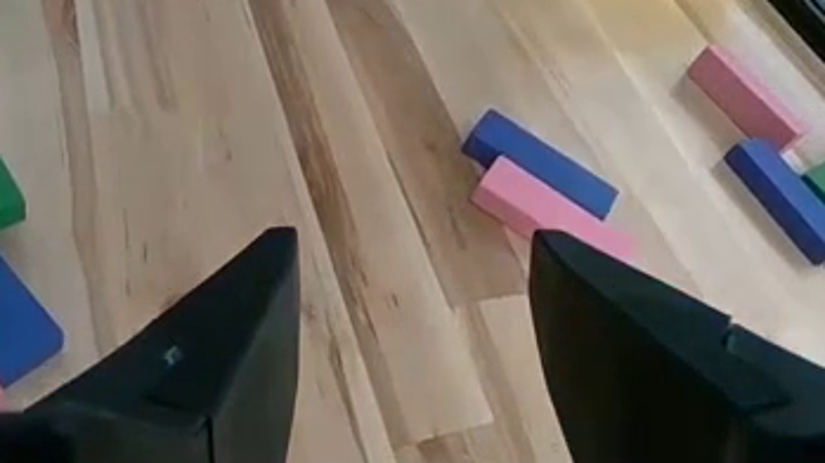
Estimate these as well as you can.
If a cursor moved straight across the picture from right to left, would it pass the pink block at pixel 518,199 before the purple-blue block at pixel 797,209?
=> No
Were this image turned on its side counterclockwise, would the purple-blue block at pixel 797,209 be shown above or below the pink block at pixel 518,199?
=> Above
